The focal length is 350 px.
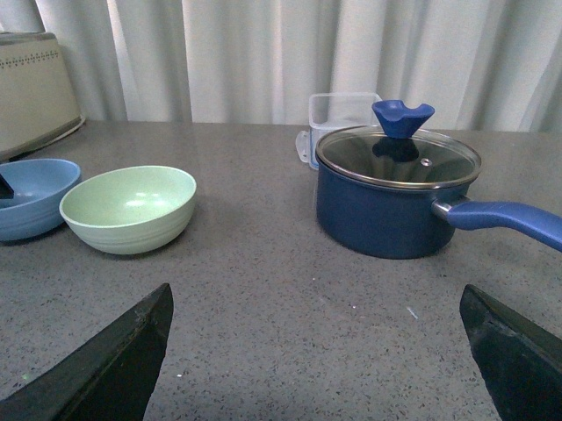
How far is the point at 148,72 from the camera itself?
2.406 feet

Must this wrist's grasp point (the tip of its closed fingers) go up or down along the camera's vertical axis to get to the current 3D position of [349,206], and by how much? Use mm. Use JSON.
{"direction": "up", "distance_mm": 31}

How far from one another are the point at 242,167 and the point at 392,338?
373mm

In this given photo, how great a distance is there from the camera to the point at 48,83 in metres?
0.658

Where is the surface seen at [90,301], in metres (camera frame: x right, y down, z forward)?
(-0.171, 0.078, 0.311)

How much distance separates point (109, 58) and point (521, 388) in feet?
2.837

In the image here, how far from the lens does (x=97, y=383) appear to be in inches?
2.57

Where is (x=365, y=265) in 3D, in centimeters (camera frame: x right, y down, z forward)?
(8.5, 5.1, 35.5)

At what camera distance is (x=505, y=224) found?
264 millimetres

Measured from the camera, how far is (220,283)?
0.330 meters

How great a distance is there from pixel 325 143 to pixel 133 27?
0.532m

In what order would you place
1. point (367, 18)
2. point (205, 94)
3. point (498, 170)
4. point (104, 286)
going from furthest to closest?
point (205, 94), point (367, 18), point (498, 170), point (104, 286)

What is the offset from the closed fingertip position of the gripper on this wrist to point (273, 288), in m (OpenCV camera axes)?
(-0.015, 0.046, 0.225)

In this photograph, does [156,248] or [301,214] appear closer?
[156,248]

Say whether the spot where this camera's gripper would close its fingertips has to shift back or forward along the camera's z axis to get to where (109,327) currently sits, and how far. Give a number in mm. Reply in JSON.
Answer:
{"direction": "back", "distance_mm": 22}

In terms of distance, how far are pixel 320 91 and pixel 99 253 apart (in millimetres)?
554

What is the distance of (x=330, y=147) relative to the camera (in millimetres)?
386

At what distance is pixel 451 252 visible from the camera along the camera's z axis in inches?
14.64

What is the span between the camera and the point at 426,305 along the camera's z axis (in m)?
0.306

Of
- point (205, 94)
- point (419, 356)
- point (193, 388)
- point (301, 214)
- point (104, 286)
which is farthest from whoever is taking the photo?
point (205, 94)

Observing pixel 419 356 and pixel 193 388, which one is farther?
pixel 419 356

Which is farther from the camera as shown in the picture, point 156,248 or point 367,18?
point 367,18

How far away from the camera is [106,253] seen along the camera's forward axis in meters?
0.371

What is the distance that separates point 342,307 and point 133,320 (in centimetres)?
24.7

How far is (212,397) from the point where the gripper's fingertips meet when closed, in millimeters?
176

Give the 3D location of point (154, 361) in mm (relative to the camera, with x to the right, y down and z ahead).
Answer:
(-32, 37, 88)

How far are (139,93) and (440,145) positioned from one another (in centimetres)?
64.3
